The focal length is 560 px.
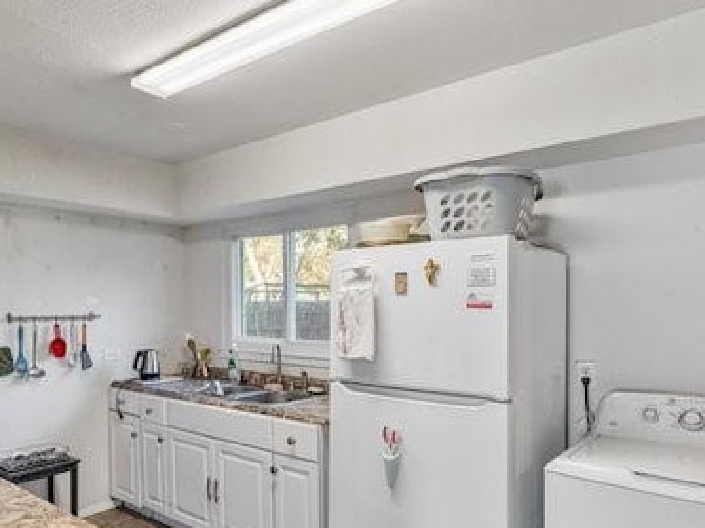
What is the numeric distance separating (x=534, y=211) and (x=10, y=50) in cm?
218

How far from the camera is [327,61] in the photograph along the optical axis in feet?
7.31

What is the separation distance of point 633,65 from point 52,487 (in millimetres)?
3563

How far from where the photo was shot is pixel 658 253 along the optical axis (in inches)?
91.1

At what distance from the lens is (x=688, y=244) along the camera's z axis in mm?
2260

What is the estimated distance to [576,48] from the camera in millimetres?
2200

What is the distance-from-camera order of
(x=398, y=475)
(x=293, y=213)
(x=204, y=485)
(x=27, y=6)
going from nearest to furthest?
(x=27, y=6), (x=398, y=475), (x=204, y=485), (x=293, y=213)

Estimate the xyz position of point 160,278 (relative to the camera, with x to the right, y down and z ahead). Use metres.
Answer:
(-1.42, 0.11, 4.01)

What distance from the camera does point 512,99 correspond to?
2334 millimetres

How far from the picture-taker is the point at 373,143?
107 inches

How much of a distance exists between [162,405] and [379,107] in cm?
210

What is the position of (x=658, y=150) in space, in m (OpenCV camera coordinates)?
(1.16, -0.42, 2.34)

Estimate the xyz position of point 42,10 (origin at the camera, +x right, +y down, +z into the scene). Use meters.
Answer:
(-0.99, -0.80, 1.77)

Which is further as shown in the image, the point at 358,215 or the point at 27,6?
the point at 358,215

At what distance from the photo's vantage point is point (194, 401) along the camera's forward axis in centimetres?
307

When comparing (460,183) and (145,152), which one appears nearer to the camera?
(460,183)

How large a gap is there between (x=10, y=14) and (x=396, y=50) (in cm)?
130

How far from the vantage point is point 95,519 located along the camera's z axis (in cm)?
335

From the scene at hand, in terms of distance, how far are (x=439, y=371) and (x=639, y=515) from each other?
72 cm

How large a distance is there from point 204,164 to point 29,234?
1142mm

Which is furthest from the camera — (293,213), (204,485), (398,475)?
(293,213)

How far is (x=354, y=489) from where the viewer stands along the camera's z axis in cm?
221
